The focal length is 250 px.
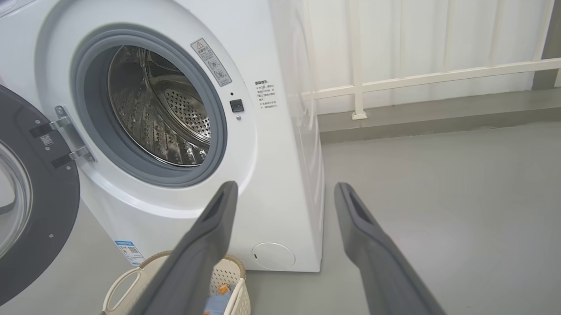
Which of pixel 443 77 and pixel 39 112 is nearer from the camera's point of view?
pixel 39 112

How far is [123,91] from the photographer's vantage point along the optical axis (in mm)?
596

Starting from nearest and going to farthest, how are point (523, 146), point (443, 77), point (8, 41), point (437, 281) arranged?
1. point (8, 41)
2. point (437, 281)
3. point (523, 146)
4. point (443, 77)

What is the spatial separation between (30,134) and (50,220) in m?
0.176

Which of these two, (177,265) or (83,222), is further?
(83,222)

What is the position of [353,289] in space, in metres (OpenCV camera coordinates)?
(0.163, 0.297, 0.556)

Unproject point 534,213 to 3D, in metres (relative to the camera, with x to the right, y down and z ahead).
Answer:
(0.669, 0.147, 0.627)

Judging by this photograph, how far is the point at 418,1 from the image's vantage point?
943mm

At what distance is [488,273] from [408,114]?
78.6 centimetres

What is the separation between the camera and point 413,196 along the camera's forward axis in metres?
0.778

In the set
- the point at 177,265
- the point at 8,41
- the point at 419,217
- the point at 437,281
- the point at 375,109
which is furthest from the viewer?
the point at 375,109

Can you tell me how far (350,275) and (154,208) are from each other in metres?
0.489

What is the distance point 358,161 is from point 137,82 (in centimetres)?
84.1

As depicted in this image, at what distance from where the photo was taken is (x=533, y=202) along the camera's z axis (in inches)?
25.77

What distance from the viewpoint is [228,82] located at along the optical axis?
0.399m

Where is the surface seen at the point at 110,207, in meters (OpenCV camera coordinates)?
(-0.420, 0.124, 0.594)

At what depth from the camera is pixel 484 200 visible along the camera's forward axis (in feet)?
2.297

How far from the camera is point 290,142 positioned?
0.415 m

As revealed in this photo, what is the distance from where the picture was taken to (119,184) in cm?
56.7

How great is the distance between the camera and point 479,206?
0.689m

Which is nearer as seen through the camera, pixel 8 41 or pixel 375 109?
pixel 8 41

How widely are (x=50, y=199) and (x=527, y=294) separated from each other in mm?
970

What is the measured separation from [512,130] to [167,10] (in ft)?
4.333
